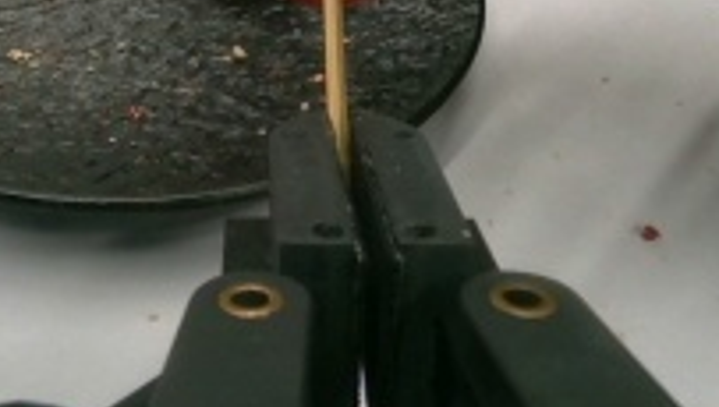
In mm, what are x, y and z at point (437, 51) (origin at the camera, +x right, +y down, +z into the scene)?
(21, -43, 218)

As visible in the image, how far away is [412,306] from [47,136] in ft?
0.433

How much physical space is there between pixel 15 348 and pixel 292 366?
11.9 centimetres

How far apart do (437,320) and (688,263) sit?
15.0 centimetres

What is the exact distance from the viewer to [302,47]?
22.5 centimetres

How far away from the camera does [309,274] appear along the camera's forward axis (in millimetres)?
80

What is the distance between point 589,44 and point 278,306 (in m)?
0.223

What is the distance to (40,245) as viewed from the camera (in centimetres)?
17.8

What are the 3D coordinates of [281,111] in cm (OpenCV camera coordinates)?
(-2.1, -2.5, 20.4)

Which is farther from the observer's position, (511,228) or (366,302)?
(511,228)

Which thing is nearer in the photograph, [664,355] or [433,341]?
[433,341]

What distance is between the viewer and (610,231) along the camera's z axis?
21.2 cm

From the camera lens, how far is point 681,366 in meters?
0.188

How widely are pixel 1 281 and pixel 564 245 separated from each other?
0.139 m

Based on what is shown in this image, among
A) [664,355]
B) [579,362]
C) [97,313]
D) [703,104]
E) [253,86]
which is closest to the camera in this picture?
[579,362]

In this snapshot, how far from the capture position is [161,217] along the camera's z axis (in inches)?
7.45

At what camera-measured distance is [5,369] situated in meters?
0.157

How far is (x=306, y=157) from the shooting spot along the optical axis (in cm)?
9.5

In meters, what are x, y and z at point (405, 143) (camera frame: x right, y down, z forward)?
(0.005, -0.008, 0.099)

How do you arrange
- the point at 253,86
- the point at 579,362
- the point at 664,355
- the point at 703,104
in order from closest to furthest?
1. the point at 579,362
2. the point at 664,355
3. the point at 253,86
4. the point at 703,104

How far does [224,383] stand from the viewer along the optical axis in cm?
6.1

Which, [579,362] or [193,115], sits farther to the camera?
[193,115]

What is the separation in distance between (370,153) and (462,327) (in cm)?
3.1
